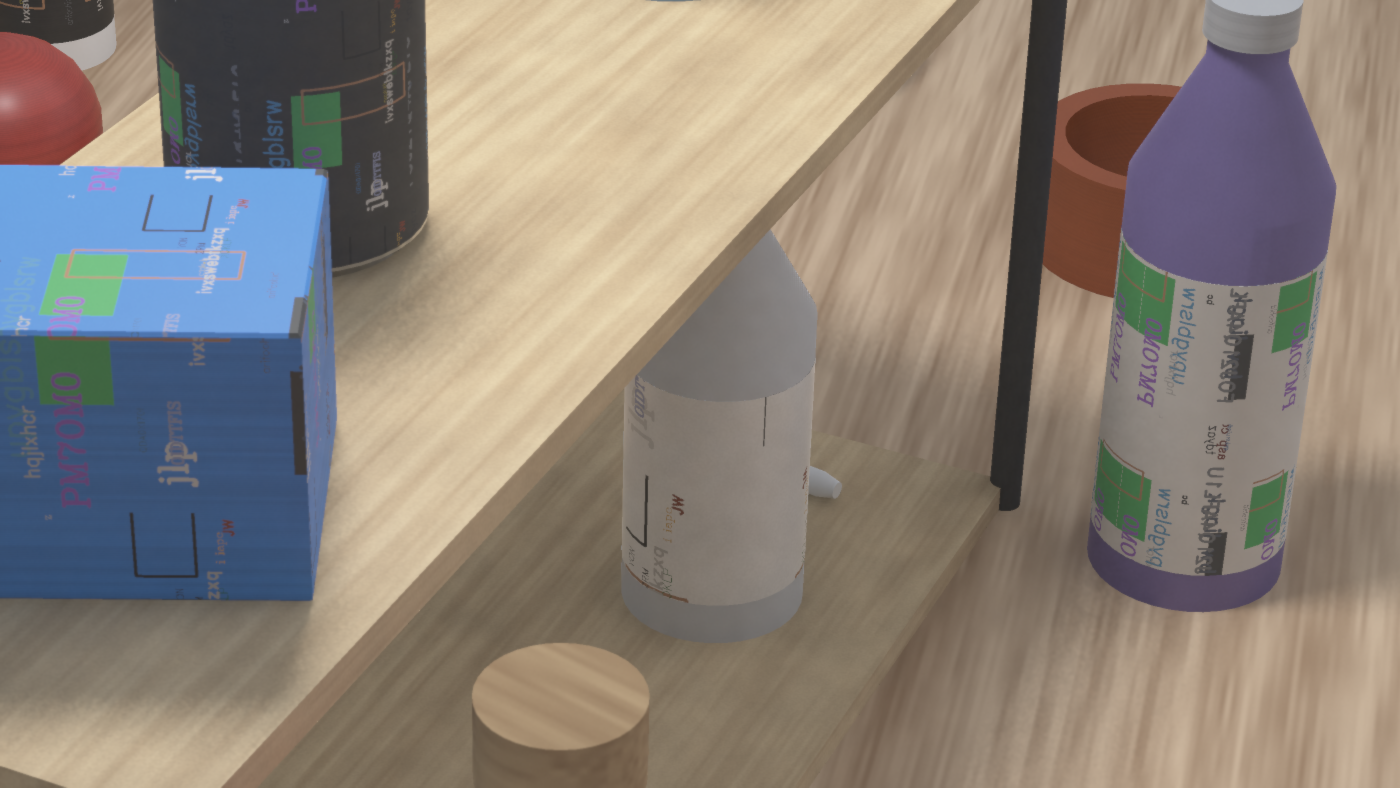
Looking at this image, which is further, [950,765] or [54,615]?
[950,765]

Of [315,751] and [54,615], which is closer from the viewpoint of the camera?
[54,615]

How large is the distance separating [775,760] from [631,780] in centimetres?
46.3

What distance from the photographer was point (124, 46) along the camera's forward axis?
4.743 ft

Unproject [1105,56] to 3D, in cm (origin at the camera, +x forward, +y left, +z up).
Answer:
(146.4, -18.2, 15.2)

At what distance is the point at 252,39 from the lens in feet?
2.52

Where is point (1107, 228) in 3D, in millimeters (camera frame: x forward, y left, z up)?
(1264, -158, 64)

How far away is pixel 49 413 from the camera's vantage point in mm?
663

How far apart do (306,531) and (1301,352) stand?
0.47 metres

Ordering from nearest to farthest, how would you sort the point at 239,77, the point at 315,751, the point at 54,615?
the point at 54,615 < the point at 239,77 < the point at 315,751

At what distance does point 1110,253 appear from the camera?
1.27 meters

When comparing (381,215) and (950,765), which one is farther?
(950,765)

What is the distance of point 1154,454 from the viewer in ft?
3.52

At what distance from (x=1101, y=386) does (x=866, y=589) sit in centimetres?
17.7

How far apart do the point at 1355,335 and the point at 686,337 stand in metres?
0.36

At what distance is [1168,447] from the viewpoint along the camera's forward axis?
106.8 cm

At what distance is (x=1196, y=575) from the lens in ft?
3.58

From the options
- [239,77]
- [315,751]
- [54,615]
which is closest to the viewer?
[54,615]

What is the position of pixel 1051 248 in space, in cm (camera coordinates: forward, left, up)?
(129.0, -13.9, 5.8)

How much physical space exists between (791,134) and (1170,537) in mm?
270

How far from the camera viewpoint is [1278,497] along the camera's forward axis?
1087 mm

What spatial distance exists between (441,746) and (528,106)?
0.23 meters

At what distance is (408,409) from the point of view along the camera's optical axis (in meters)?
0.76
